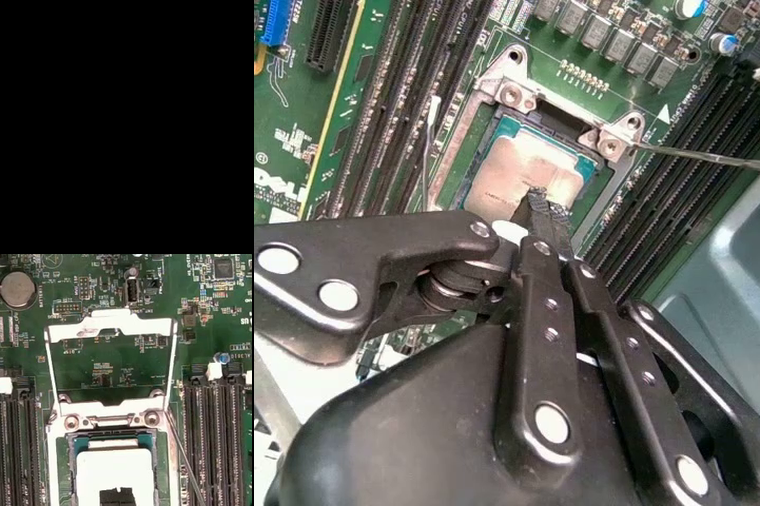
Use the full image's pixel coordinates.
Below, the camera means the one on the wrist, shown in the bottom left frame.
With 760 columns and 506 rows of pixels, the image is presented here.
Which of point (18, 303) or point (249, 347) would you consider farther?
point (249, 347)

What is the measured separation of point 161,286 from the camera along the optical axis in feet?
0.644

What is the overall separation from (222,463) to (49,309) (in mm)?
136

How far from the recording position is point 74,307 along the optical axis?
19.2 cm

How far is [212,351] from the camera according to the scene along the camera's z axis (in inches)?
7.99

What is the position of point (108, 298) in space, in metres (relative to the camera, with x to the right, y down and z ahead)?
(-0.011, -0.048, 0.195)

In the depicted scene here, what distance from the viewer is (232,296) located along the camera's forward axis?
20.3 centimetres

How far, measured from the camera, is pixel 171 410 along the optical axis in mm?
201

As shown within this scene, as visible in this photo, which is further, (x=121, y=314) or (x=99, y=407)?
(x=99, y=407)

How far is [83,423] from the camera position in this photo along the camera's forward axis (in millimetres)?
190

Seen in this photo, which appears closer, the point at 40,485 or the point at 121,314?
the point at 121,314

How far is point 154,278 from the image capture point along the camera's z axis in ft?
0.619

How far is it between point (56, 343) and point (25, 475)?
0.079m

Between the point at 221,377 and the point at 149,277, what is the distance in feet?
0.234

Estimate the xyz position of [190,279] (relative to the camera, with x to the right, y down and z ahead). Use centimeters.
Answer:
(3.8, -6.0, 20.0)

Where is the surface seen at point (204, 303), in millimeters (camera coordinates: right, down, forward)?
(47, -46, 201)

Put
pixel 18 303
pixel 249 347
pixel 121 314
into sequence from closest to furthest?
1. pixel 121 314
2. pixel 18 303
3. pixel 249 347

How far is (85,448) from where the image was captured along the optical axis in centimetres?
19.1

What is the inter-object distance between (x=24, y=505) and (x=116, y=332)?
11.4 cm

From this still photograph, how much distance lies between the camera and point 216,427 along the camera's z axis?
202 mm

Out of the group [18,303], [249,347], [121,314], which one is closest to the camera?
[121,314]

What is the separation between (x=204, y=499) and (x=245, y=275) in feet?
0.447
